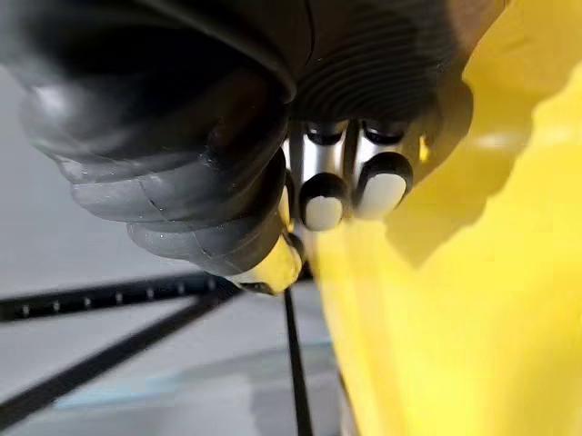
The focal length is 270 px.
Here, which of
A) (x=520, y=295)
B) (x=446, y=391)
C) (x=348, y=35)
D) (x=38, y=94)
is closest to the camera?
(x=38, y=94)

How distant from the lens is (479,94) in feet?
0.33

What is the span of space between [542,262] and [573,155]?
34 mm

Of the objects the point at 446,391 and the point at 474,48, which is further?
the point at 446,391

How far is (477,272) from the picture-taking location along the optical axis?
0.11 m

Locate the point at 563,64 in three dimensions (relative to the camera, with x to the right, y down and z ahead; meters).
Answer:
(0.080, -0.047, 0.075)

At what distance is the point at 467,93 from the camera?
10.3cm

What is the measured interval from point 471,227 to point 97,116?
127 millimetres

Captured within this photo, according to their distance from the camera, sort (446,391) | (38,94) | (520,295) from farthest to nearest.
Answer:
(446,391) → (520,295) → (38,94)

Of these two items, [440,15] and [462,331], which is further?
[462,331]

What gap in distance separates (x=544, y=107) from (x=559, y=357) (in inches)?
3.13

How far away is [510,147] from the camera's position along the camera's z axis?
0.09 m

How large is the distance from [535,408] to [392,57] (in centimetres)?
12.7

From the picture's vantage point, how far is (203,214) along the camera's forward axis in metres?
0.07

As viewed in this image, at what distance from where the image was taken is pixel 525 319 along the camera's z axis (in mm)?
95

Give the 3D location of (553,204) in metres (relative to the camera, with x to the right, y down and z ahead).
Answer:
(0.082, -0.007, 0.082)

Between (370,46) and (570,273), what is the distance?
3.47 inches

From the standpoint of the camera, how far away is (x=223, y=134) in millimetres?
54

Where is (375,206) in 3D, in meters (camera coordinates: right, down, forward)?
(0.039, -0.009, 0.115)

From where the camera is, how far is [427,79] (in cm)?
7.8

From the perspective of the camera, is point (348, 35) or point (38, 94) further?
point (348, 35)

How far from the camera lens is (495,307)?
10.6cm

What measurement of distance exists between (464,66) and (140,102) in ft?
0.38
